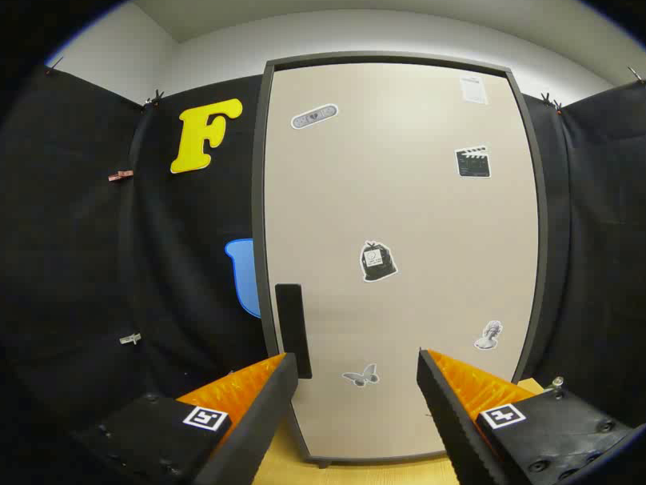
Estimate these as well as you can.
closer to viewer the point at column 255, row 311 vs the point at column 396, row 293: the point at column 396, row 293
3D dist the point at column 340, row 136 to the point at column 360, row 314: 268 mm
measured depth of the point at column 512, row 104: 257 mm
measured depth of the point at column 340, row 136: 316 mm
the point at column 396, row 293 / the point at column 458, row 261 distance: 93 mm
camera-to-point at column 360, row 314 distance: 326 mm
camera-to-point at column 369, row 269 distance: 320 mm
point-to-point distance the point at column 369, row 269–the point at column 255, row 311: 598 mm
